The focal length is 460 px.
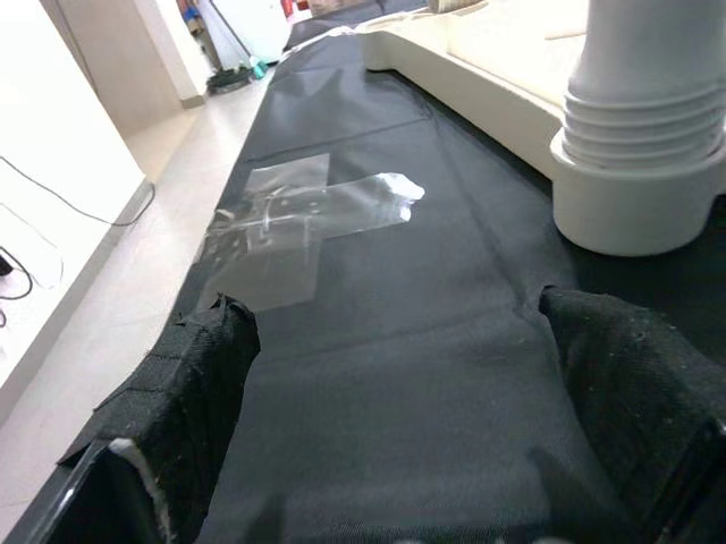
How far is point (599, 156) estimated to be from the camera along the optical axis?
14.7 cm

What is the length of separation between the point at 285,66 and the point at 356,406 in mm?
451

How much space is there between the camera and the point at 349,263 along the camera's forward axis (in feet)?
0.633

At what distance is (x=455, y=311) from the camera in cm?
15.7

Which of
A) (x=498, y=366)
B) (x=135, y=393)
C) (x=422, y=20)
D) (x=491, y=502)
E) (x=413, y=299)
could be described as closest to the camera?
(x=135, y=393)

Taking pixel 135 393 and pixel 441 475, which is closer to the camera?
pixel 135 393

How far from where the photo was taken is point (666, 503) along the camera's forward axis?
0.215 feet

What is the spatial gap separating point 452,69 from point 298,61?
27.4 centimetres

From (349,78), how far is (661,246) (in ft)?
1.024

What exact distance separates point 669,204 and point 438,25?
286mm

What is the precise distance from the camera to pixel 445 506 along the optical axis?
0.360 feet

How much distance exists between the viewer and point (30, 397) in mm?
1258

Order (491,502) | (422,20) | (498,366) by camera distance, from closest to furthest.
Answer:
(491,502) < (498,366) < (422,20)

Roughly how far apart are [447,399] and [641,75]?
0.347ft

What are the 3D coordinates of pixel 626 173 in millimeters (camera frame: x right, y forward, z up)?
(86, 143, 32)

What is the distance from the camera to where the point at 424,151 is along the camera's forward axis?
0.253 metres

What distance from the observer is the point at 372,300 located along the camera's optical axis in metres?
0.172

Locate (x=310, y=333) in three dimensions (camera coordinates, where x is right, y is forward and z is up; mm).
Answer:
(-18, 167, -22)

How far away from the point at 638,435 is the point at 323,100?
0.348 metres

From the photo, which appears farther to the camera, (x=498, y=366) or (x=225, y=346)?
(x=498, y=366)

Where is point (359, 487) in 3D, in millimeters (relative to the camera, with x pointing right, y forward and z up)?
(0, 119, -56)

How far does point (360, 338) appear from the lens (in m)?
0.158

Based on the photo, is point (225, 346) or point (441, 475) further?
point (441, 475)
